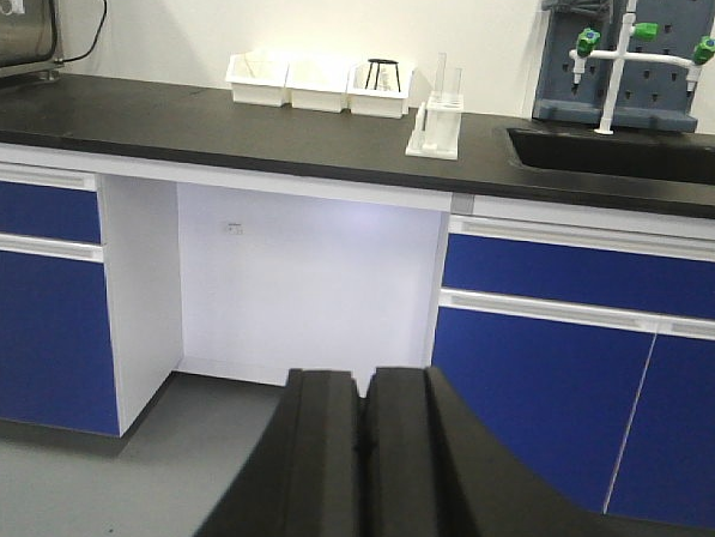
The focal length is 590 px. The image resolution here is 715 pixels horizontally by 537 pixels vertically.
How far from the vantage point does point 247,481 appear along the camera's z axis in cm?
8.1

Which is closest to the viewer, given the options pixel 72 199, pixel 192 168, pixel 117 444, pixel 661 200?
pixel 661 200

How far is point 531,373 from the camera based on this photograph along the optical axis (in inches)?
44.50

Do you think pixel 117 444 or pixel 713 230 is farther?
pixel 117 444

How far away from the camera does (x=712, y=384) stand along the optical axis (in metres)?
1.084

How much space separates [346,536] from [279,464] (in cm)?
1.6

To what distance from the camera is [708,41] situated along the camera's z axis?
1.219 metres

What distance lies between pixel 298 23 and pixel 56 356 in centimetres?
106.2

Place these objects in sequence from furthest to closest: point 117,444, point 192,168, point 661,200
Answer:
1. point 117,444
2. point 192,168
3. point 661,200

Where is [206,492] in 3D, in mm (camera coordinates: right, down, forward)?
(-328, 487, 1316)

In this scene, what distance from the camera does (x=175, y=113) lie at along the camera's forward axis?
1354 millimetres

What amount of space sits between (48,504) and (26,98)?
0.906 metres

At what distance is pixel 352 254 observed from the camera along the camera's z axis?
4.876ft

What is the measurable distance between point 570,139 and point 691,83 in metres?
0.274

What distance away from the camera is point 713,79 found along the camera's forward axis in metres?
1.564

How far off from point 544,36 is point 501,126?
0.982ft

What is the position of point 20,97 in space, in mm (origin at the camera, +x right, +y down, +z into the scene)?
(-791, -403, 1402)

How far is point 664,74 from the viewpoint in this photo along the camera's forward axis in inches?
60.46

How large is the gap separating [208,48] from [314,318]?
84.6 centimetres

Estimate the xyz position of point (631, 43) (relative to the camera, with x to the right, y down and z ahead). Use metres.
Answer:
(0.679, -0.558, 1.467)

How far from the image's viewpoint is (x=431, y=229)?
1.431m

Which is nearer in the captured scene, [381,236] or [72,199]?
[72,199]

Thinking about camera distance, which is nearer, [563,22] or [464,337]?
[464,337]
